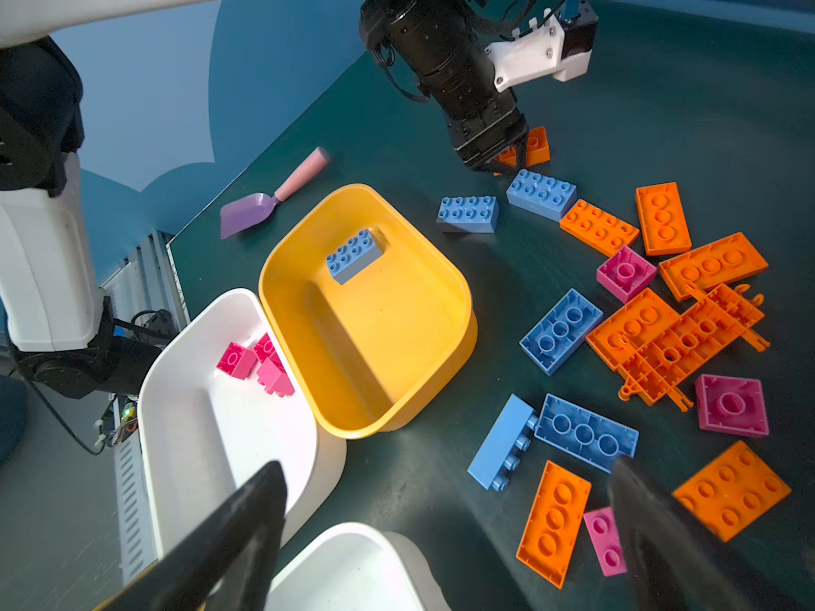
Direction to move the gripper sideways, toward the blue brick at (554, 338): right.
The correct sideways move for the gripper to avoid the orange brick at (551, 531) is to the left.
In image terms, to be aligned with the gripper, the yellow container at (378, 338) must travel to the right.
the yellow container at (378, 338) is the destination; in depth from the camera, the orange brick at (551, 531) goes farther
Sliding the yellow container at (378, 338) over to the orange brick at (551, 531) would move it in the image in this vertical direction: down.
